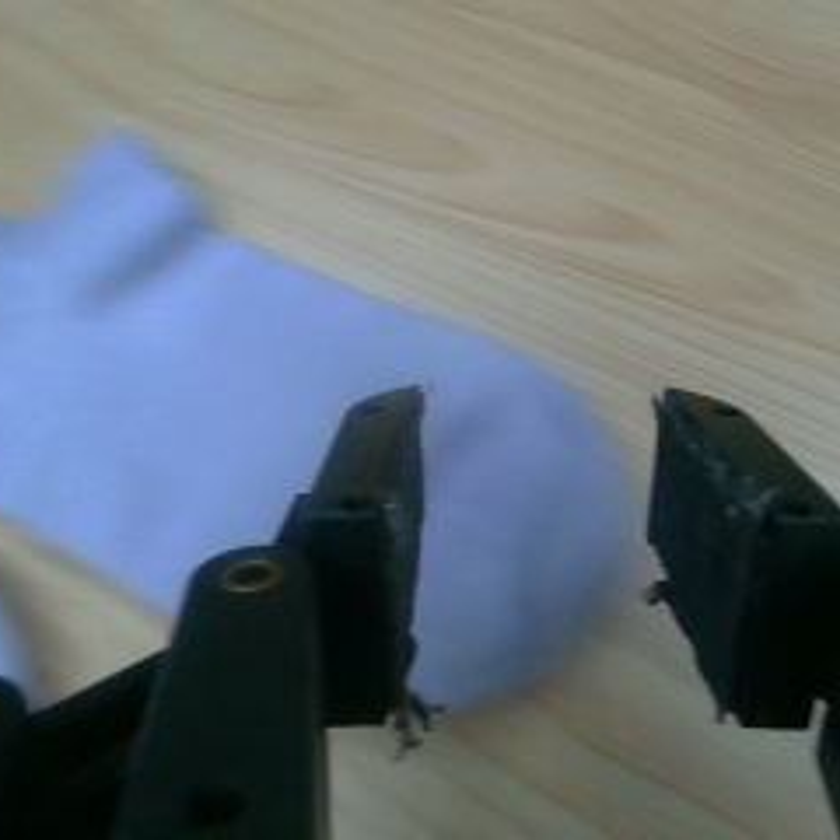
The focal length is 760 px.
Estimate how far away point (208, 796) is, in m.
0.05
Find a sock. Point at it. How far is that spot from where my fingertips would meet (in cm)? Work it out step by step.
Where the fingertips would meet: at (524, 463), depth ≈ 11.2 cm
Sock: at (82, 369), depth ≈ 17.6 cm
Forward = object depth - fingertip depth = 17.6 - 11.2 = 6.4 cm
Right of the fingertips ≈ -9.8 cm
Down from the fingertips ≈ -1.8 cm
Straight-line distance = √(forward² + right² + down²) = √(6.4² + (-9.8)² + (-1.8)²) = 11.8 cm
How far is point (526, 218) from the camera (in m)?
0.19
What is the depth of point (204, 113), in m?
0.21
